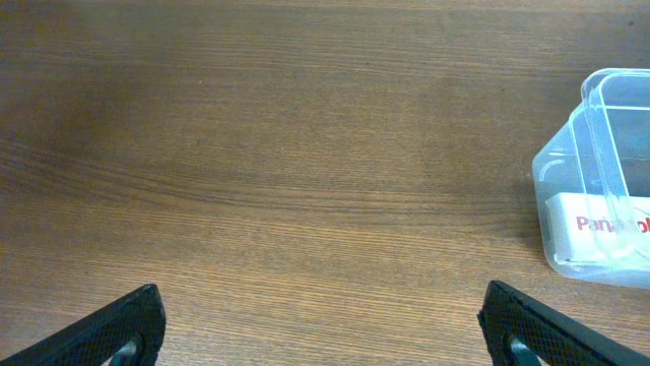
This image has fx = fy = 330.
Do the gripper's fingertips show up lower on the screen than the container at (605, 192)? Yes.
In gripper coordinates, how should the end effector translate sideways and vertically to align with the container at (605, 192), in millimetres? Move 172mm to the right and 20mm down.
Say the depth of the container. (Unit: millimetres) Close to 200mm.
